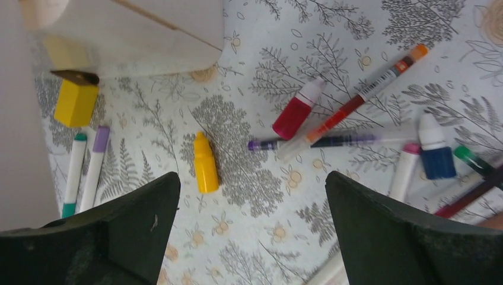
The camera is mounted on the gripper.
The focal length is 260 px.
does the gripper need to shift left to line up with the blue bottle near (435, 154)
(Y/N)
N

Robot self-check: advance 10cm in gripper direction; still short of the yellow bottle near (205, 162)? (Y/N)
N

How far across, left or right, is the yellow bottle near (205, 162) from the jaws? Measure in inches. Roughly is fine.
Approximately 2in left.

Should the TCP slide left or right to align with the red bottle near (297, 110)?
From what I can see, right.

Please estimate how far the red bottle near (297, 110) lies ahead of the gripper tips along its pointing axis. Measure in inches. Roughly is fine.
Still 3in.

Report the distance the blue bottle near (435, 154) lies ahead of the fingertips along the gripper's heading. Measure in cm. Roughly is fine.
4cm from the fingertips.

